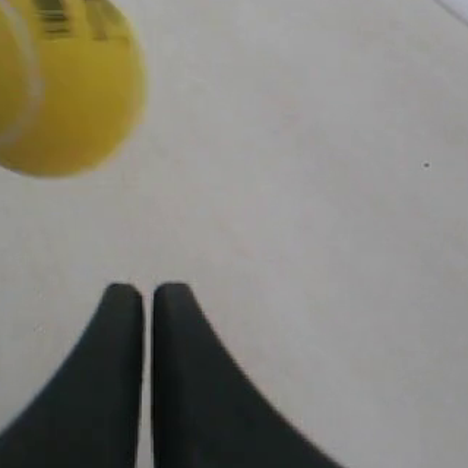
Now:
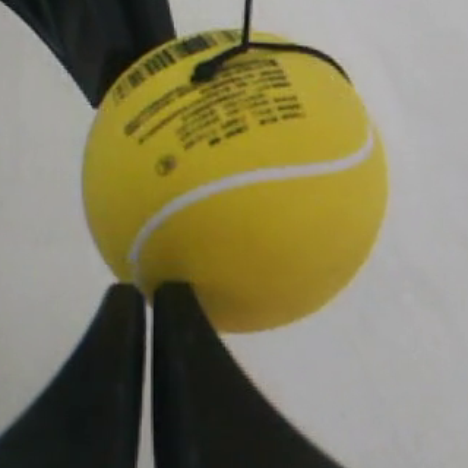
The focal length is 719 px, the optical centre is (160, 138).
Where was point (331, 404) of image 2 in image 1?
[100, 240]
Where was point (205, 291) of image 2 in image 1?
moved
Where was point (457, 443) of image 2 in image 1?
[186, 252]
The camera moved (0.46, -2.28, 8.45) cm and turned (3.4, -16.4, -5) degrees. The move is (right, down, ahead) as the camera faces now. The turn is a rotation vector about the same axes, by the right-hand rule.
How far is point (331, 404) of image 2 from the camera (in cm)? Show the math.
Match in image 1: (100, 240)
Lens distortion: small
With the camera's turn undone = (100, 240) rotated by (-3.4, 16.4, 5) degrees = (297, 290)
Parallax in y = 290 - 404 = -114 px
Pixels from centre = 290 - 138 = 152 px
Depth = (focal length × move down - pixels from centre × move ahead) / parallax = (719 × (-2.28) - 152 × 8.45) / (-114) = (-1639.32 - 1284.4) / (-114) = -2923.72 / (-114) = 25.6 cm
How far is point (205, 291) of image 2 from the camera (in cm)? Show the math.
Match in image 1: it moved, so can't triangulate
Estimated depth ≈ 11.5 cm
